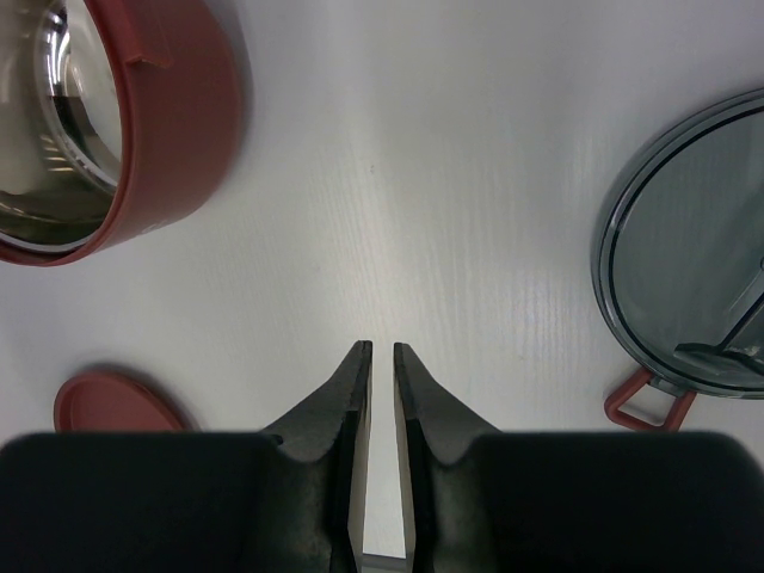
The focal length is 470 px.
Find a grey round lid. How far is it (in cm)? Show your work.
Position in the image: (681, 235)
Edges: (678, 125), (678, 383)
Size in pixels = 383 - 125 = 258 px
Actual size ≈ 12.4 cm
Distance from the camera = focal length × actual size / size in pixels = 470 × 12.4 / 258 = 22.6 cm
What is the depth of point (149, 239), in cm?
30.1
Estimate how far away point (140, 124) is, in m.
0.17
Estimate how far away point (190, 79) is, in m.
0.20
